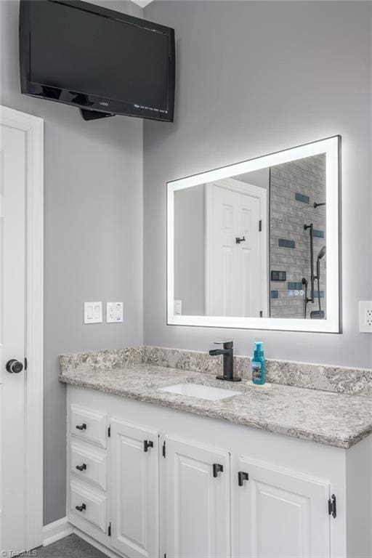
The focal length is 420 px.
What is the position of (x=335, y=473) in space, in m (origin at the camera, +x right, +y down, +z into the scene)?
(0.44, 0.57, 1.22)

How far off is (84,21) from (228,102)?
2.65 feet

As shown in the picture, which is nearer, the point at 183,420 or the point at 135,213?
the point at 183,420

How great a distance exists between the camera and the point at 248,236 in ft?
6.88

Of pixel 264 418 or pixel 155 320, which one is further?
pixel 155 320

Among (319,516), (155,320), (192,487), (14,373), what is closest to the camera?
(319,516)

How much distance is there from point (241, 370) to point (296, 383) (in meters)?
0.31

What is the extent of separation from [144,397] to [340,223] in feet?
3.59

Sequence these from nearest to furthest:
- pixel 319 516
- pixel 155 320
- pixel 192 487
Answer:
pixel 319 516 → pixel 192 487 → pixel 155 320

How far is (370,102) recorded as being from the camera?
1.67m

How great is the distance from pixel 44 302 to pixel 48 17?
4.47ft

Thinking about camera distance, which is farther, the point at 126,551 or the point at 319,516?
the point at 126,551

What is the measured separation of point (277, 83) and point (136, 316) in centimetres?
152

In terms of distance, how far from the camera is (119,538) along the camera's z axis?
6.19 ft

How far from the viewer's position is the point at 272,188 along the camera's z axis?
2.00 metres

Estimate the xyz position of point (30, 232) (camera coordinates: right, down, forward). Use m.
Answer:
(-0.78, -0.23, 2.09)

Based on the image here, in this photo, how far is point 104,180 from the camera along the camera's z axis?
2457mm

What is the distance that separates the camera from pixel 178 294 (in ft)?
8.01

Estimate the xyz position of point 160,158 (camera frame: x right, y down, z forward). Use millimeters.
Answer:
(-159, -744, 2561)

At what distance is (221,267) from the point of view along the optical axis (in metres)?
2.24

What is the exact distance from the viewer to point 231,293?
2172mm

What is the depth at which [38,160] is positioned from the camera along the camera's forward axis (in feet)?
6.97

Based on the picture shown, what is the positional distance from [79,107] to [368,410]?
191 centimetres
